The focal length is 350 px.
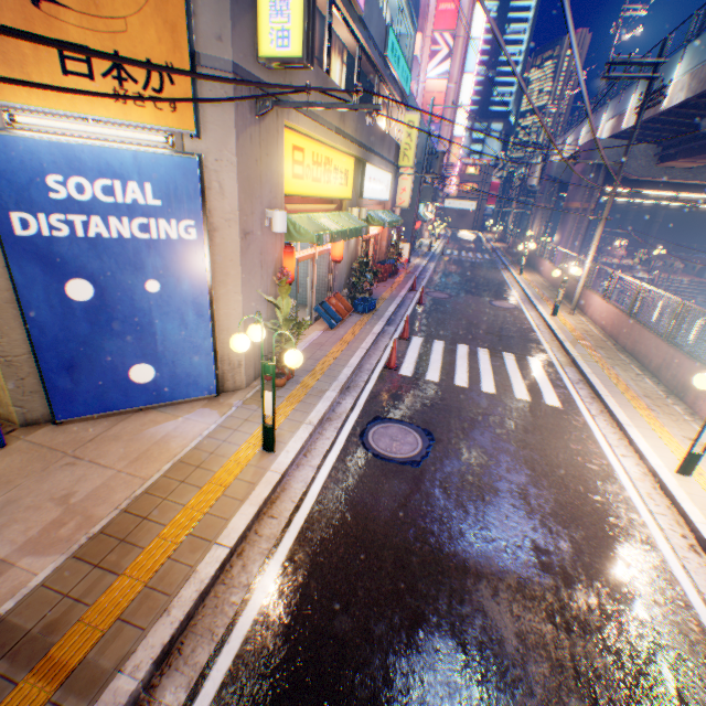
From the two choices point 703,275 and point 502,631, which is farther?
point 703,275

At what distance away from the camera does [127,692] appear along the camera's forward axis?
305 cm

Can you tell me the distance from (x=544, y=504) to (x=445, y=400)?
3.19 m

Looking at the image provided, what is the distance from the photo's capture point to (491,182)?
226ft

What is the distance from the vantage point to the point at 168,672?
11.0 feet

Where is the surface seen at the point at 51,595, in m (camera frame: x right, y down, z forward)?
(-3.16, 2.54, 3.70)

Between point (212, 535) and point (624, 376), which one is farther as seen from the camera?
point (624, 376)

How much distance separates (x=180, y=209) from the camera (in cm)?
570

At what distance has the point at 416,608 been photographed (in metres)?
4.09

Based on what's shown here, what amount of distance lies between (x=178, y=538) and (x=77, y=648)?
4.10 ft

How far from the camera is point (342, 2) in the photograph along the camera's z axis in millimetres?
8781

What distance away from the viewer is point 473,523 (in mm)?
5270

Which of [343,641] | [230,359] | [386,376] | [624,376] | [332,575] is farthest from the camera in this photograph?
[624,376]

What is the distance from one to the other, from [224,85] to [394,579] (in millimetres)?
7536

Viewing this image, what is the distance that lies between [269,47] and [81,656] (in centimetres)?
839

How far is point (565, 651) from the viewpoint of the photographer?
12.5 feet

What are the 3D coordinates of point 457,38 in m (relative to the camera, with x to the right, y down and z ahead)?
(12.51, -37.81, 42.38)

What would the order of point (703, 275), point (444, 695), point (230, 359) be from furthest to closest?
1. point (703, 275)
2. point (230, 359)
3. point (444, 695)

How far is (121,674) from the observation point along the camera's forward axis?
10.4ft

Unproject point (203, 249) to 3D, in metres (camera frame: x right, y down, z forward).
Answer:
(-2.58, -1.78, 6.10)

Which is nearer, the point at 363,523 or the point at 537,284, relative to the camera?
the point at 363,523

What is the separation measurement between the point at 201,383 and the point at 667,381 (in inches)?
469

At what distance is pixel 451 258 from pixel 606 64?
18787 millimetres
